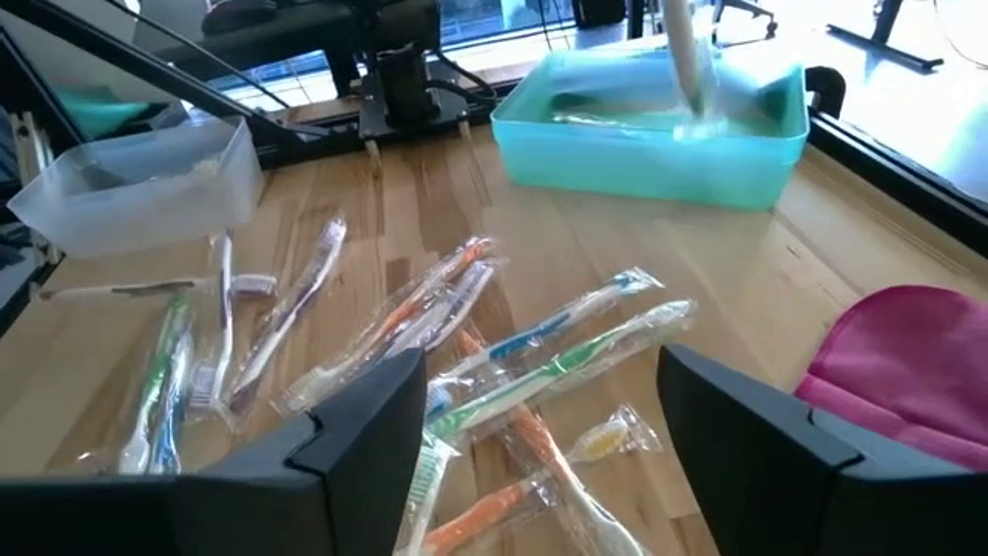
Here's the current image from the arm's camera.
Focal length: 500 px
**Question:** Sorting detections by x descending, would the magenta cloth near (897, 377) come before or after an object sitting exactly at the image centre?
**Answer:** Before

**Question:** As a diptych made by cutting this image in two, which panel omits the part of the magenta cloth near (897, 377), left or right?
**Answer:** Left

